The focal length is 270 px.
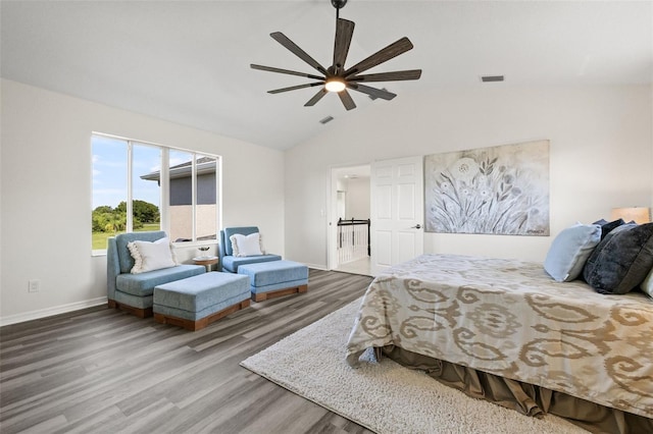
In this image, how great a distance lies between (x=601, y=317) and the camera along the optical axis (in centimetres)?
149

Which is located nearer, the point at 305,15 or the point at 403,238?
the point at 305,15

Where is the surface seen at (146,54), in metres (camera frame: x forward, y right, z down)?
(2.98, -1.95, -1.77)

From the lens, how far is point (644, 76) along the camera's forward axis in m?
3.11

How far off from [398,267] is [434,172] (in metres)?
2.72

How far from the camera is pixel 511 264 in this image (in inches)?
105

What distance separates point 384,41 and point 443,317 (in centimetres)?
303

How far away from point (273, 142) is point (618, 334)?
5.66 meters

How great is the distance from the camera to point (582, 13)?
229cm

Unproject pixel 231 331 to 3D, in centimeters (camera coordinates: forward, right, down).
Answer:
(281, -98, 117)

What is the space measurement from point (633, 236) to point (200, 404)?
2.83 metres

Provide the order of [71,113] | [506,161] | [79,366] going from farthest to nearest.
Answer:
1. [506,161]
2. [71,113]
3. [79,366]

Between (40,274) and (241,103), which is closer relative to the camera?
(40,274)

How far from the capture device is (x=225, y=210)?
5242mm

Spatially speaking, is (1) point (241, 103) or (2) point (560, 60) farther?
(1) point (241, 103)

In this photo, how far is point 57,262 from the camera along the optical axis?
3.30 m

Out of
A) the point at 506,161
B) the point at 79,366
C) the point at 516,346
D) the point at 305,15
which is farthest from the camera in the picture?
the point at 506,161

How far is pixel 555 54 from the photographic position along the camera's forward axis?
2961 millimetres

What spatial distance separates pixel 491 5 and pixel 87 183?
15.9 feet

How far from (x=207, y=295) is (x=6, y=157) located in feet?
8.64

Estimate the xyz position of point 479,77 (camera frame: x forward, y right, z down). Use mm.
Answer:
(3852, 2138, -1952)

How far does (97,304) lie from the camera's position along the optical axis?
143 inches

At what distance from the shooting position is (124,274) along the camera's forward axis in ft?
11.3
